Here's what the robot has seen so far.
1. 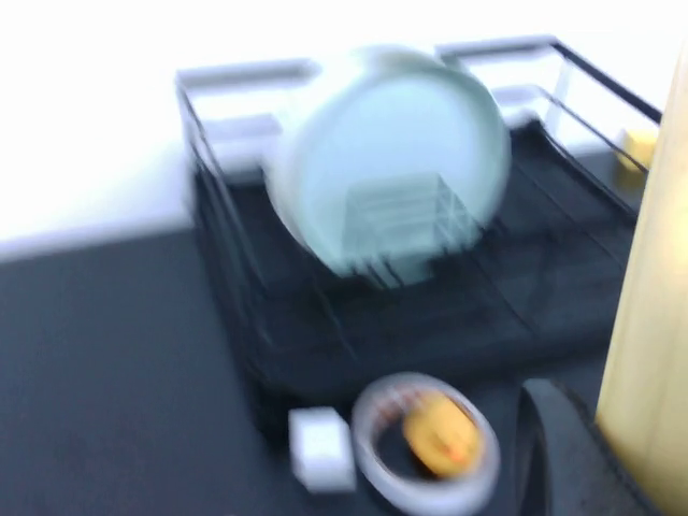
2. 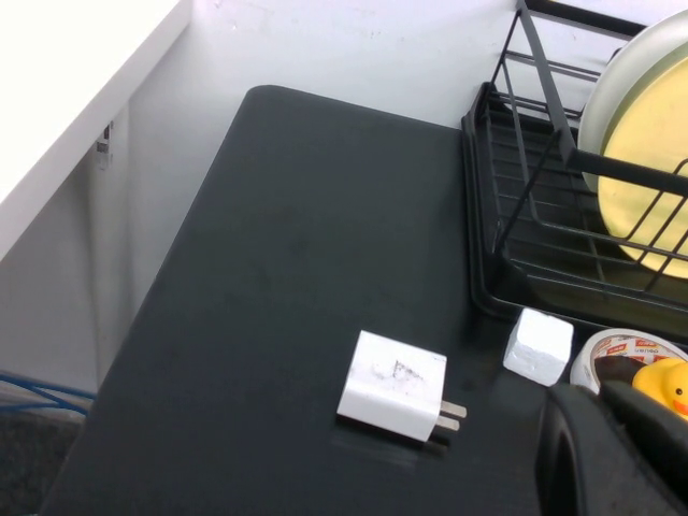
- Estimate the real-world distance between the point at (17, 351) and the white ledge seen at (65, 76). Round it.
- 27 inches.
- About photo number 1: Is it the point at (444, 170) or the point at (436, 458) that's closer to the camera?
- The point at (436, 458).
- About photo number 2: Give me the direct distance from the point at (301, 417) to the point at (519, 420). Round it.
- 5 inches.
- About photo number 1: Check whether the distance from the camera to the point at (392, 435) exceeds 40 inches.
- No.
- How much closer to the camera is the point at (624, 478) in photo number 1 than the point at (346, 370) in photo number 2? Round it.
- 12 inches.
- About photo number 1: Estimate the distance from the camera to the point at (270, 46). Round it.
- 25 inches.
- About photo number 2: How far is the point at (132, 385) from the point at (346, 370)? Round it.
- 5 inches.
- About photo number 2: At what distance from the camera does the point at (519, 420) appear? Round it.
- 15 inches.
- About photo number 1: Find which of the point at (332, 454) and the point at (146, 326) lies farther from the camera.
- The point at (146, 326).
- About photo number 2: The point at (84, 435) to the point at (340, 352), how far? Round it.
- 6 inches.
